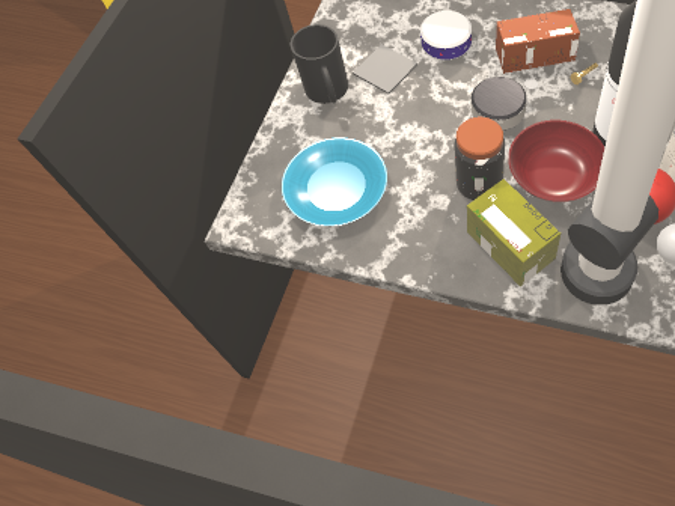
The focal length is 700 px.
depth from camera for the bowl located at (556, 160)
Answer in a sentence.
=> I'd say 99.7 cm.
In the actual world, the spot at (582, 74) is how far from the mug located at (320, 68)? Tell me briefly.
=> Straight line: 41.0 cm.
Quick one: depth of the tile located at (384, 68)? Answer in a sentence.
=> The depth is 113.3 cm.
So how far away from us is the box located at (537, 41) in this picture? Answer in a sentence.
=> I'd say 103.6 cm.
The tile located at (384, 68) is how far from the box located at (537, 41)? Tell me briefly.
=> Roughly 25.0 cm.
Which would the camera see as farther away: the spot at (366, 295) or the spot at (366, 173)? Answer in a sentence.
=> I'd go with the spot at (366, 295).
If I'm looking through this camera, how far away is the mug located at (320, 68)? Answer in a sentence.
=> I'd say 105.0 cm.
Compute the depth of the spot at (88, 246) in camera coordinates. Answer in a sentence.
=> It's about 198.0 cm away.
